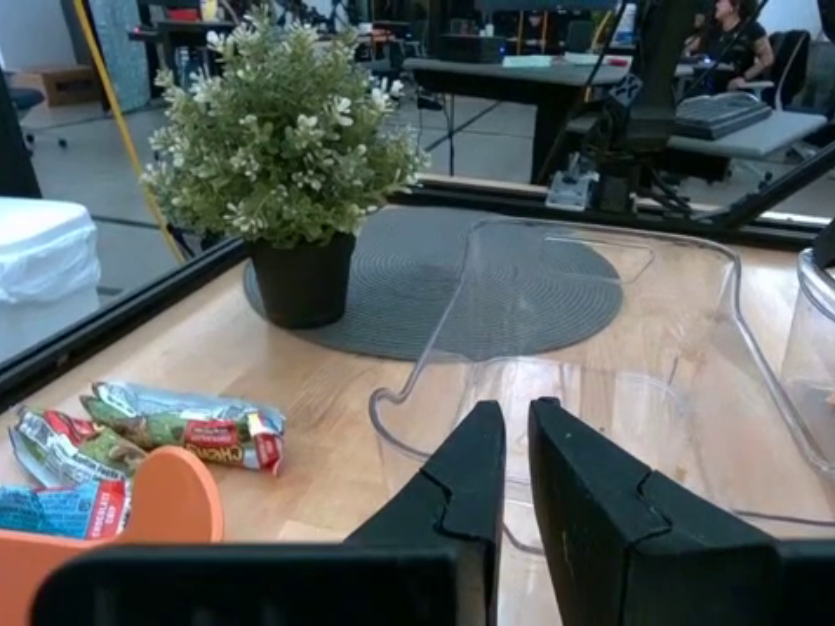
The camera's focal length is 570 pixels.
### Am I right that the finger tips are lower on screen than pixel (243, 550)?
No.

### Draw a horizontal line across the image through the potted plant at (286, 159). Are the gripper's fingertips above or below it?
In the image, the gripper's fingertips are below the potted plant at (286, 159).

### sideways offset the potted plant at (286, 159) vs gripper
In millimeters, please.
Around 123 mm left.

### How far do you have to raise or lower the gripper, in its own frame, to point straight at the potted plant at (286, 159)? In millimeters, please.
Move 29 mm up.

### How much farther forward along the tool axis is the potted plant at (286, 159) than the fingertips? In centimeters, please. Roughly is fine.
28 cm or so.

